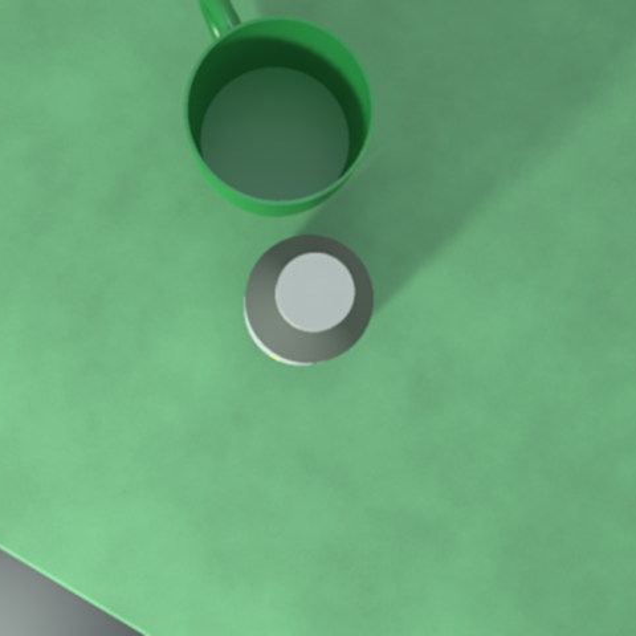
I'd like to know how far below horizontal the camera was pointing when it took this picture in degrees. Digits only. 85
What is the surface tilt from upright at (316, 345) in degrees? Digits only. 30
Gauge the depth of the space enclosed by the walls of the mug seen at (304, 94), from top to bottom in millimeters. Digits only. 62
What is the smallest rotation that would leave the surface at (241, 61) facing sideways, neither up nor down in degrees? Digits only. 5
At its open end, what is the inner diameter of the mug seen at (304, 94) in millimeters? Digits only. 80
